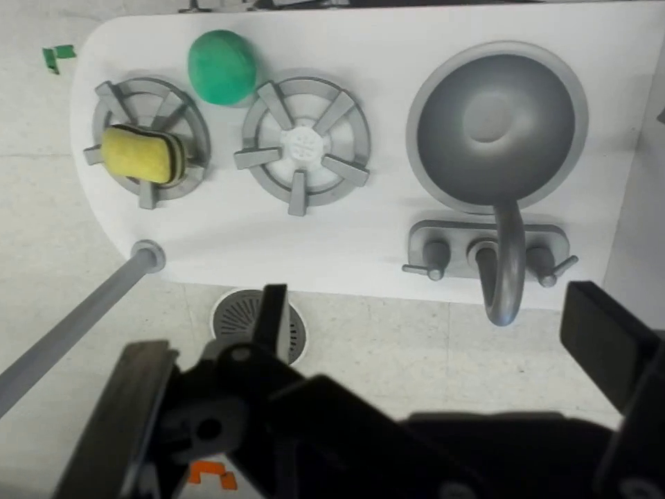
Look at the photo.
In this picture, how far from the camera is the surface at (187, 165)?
Roughly 22.0 inches from the viewpoint.
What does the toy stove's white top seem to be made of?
It seems to be made of plastic.
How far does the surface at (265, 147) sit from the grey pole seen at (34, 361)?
12.0 inches or so.
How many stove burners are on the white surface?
There are two burners.
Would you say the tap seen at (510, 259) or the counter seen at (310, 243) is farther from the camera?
The farther one is the counter.
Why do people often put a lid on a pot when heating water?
To make it boil faster.
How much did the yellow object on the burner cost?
Can't tell from the photo.
